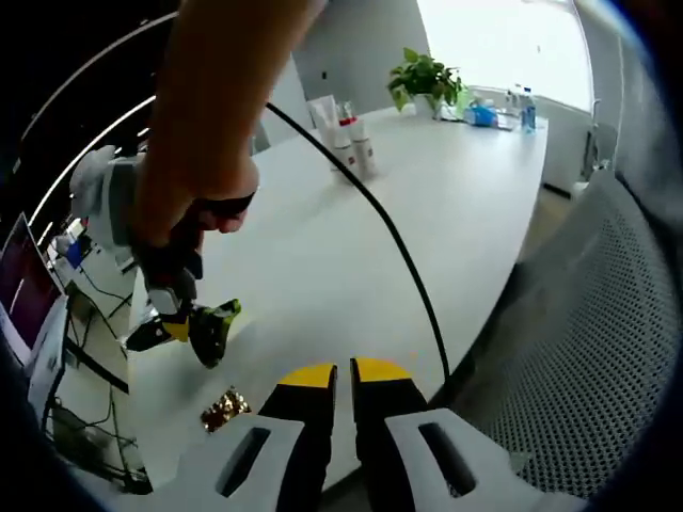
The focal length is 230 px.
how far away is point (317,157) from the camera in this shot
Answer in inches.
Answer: Approx. 26.9 inches
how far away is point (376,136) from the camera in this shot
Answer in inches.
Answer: Approx. 29.7 inches
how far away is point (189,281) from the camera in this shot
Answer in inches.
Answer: Approx. 5.9 inches
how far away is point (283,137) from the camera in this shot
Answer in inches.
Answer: Approx. 103.0 inches
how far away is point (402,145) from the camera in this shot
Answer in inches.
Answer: Approx. 23.9 inches
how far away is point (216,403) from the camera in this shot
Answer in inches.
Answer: Approx. 6.5 inches
